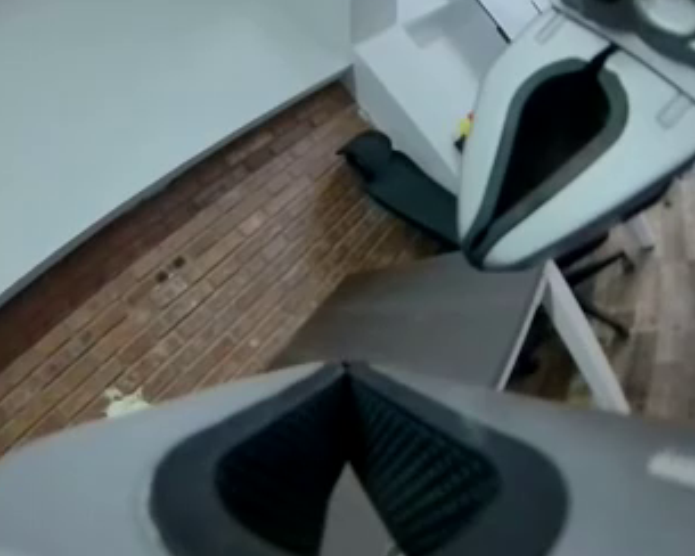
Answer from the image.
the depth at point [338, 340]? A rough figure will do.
About 98 cm.
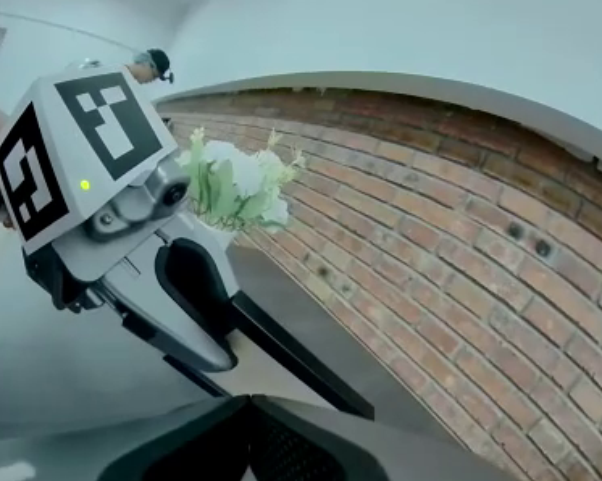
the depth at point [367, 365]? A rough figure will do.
About 56 cm.
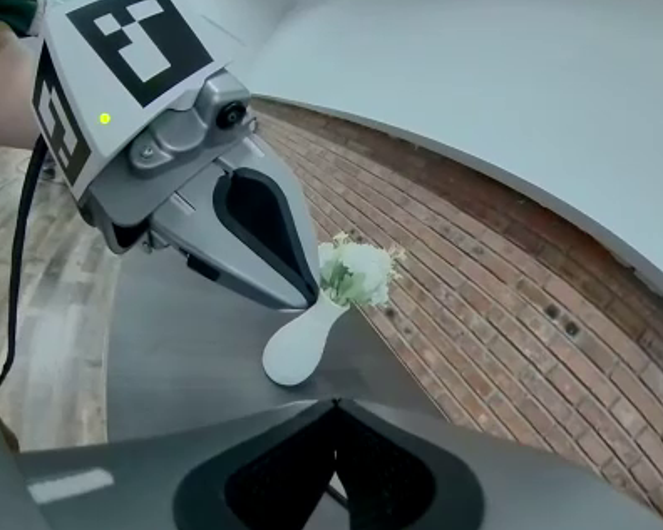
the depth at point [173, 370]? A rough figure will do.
About 35 cm.
